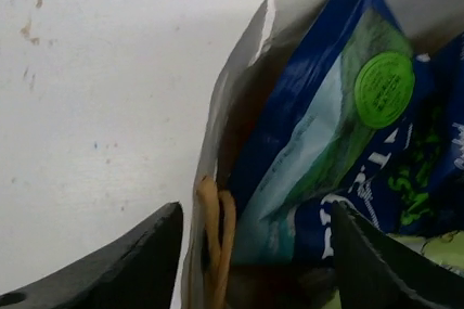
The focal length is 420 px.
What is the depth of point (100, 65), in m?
0.40
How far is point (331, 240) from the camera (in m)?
0.17
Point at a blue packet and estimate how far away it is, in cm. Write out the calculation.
Position in the image: (352, 86)
Edge pixels: (238, 263), (398, 26)
Size in pixels = √((398 − 238)² + (263 − 26)²) = 286 px
Real size ≈ 10.5 cm
Depth = focal length × real size / size in pixels = 420 × 10.5 / 286 = 15.4 cm
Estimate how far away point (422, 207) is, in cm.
17.8
